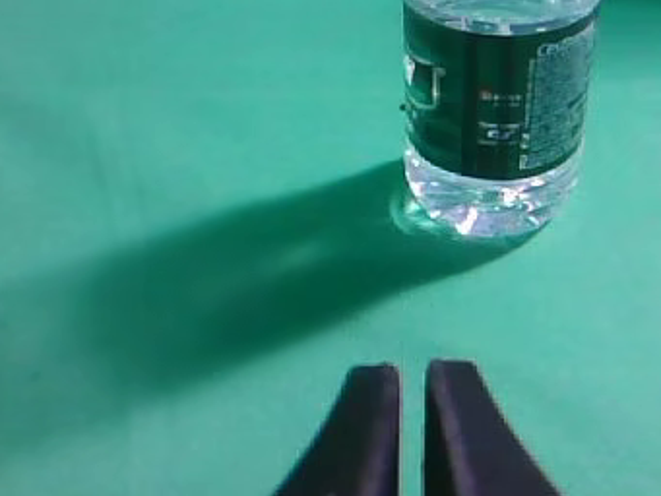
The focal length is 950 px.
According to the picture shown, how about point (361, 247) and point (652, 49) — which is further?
point (652, 49)

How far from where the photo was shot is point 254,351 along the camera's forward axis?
0.299m

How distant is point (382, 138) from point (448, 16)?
4.21 inches

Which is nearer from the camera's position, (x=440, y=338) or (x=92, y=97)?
(x=440, y=338)

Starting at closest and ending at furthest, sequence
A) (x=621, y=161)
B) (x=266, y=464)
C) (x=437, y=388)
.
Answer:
(x=437, y=388), (x=266, y=464), (x=621, y=161)

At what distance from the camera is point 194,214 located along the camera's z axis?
13.73 inches

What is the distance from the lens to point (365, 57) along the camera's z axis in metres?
0.417

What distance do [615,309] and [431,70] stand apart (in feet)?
0.313

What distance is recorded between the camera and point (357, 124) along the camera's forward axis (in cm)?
38.1

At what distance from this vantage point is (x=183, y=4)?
461 millimetres

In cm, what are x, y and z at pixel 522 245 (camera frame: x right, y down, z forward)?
(6.6, -0.1, 32.3)

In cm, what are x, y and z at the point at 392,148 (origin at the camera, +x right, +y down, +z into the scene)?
(2.4, -3.9, 36.8)

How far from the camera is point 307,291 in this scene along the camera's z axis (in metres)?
0.316

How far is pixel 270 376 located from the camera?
29.2 cm

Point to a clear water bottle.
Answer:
(506,4)

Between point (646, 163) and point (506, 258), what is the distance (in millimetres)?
74

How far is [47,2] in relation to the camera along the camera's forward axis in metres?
0.469

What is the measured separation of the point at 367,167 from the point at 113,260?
0.323ft
